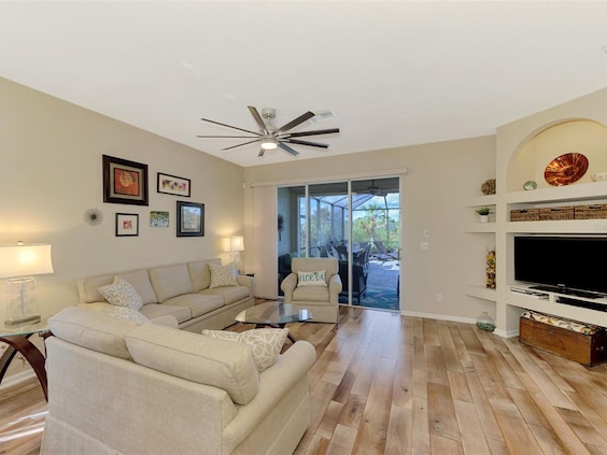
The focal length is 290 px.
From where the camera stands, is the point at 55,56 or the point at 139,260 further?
the point at 139,260

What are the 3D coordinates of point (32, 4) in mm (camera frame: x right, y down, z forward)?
(-1631, -1340, 1634)

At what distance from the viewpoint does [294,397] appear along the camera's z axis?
5.70ft

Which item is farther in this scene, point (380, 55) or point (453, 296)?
point (453, 296)

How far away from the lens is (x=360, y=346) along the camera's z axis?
134 inches

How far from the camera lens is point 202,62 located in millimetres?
2263

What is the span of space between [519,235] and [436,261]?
111 cm

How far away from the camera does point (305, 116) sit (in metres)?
2.43

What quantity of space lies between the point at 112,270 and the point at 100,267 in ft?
0.51

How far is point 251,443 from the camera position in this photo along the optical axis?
133 centimetres

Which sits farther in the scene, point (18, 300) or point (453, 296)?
point (453, 296)

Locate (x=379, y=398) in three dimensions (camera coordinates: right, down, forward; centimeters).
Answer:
(61, 140, 238)

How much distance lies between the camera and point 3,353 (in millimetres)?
2396

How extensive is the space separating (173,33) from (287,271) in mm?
4468

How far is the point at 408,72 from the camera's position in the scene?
8.20 feet

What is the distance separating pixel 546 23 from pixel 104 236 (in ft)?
14.4

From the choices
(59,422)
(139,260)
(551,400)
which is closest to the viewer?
(59,422)

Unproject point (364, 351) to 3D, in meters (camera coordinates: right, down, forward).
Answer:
(0.68, 1.41, 3.29)

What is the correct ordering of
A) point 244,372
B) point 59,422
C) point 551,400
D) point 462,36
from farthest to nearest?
point 551,400
point 462,36
point 59,422
point 244,372

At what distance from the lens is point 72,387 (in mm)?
1554

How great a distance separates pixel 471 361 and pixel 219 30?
3.76 metres

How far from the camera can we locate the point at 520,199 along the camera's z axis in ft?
11.9

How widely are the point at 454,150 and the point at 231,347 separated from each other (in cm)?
444
